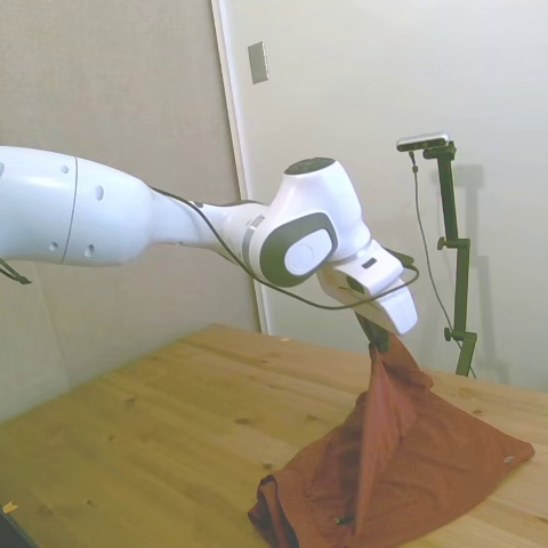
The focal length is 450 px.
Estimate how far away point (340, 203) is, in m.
0.578
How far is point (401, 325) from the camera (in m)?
0.611
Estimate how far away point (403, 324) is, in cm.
61.2
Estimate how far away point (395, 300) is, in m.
0.600
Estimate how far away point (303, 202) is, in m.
0.561
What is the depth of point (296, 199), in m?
0.561
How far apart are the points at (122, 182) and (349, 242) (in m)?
0.299
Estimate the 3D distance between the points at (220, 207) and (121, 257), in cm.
20.7
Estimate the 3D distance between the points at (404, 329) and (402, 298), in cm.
4.4
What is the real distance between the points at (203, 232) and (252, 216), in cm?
7.2
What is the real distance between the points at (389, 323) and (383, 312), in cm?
1.9
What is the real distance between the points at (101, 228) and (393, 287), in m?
0.369
